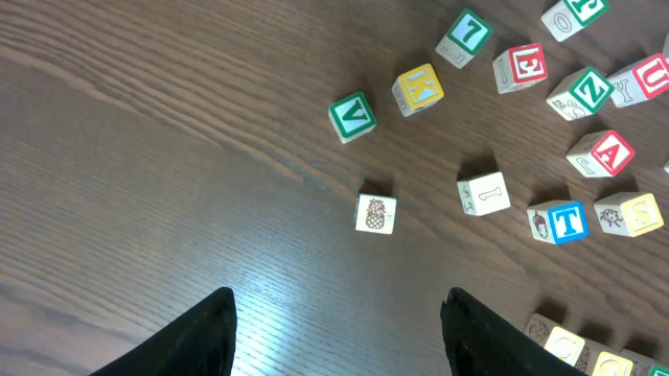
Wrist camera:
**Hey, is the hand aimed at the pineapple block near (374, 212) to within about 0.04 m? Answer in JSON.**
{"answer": false}

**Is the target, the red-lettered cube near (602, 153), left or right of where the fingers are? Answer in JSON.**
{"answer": "right"}

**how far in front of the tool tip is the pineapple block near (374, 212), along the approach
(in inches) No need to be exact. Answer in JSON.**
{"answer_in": 7}

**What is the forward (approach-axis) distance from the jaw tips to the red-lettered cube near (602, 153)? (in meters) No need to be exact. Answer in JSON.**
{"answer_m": 0.19}

